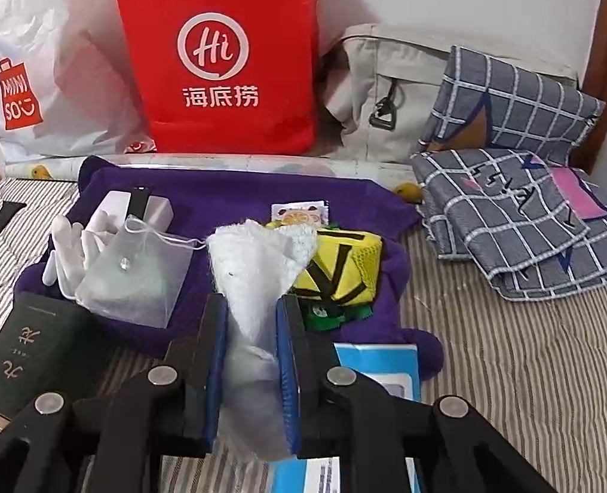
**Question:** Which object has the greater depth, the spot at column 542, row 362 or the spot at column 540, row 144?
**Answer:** the spot at column 540, row 144

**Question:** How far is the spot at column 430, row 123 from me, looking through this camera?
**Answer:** approx. 392 mm

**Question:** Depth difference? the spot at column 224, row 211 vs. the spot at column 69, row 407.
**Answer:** approx. 338 mm

